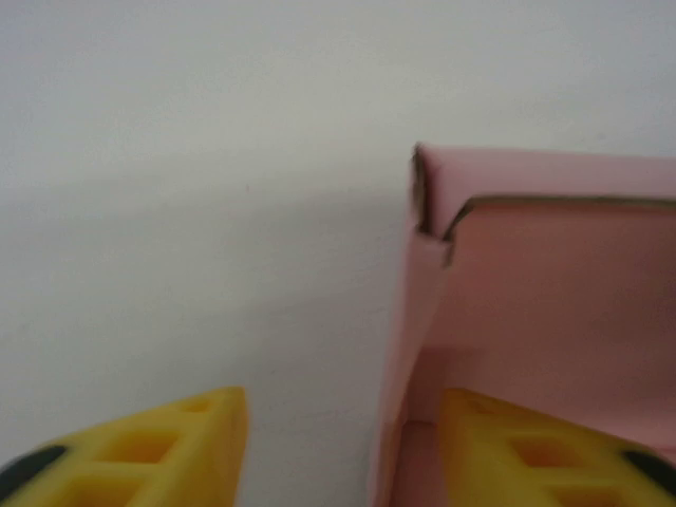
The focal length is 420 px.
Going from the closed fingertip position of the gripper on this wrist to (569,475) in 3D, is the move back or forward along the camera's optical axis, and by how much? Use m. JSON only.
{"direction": "back", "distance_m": 0.035}

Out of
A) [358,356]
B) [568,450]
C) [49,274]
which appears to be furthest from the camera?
[49,274]

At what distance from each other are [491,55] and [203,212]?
215 mm

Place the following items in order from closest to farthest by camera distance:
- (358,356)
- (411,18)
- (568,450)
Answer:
(568,450), (358,356), (411,18)

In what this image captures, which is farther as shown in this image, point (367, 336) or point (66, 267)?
point (66, 267)

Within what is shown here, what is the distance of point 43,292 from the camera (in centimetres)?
18.1

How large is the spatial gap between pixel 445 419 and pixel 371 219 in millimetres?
124

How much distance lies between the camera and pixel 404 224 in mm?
195

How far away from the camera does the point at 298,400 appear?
0.502ft

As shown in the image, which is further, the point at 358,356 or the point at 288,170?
the point at 288,170

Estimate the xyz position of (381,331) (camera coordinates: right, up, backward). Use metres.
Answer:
(0.019, -0.031, -0.168)

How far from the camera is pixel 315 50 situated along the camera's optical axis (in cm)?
28.1

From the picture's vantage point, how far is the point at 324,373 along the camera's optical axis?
158mm

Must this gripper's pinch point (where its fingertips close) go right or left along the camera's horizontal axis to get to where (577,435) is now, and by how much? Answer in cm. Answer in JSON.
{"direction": "right", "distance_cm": 3.8}

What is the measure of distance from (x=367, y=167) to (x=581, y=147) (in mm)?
118

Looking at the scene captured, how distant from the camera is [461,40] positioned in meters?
0.28

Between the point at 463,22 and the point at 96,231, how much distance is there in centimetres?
27.9

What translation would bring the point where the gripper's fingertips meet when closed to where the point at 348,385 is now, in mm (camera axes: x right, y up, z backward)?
(3, -15, -63)

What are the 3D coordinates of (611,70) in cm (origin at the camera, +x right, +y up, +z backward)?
(17.7, 11.7, -26.3)

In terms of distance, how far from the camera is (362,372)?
15.8 cm

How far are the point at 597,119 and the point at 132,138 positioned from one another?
26.7cm

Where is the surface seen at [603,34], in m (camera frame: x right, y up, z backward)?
(0.187, 0.153, -0.286)

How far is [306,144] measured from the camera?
0.23 m

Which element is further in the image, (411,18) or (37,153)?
(411,18)

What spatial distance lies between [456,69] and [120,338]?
0.25 metres

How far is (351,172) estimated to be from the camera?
0.22m

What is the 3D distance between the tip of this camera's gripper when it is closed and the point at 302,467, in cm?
6.2
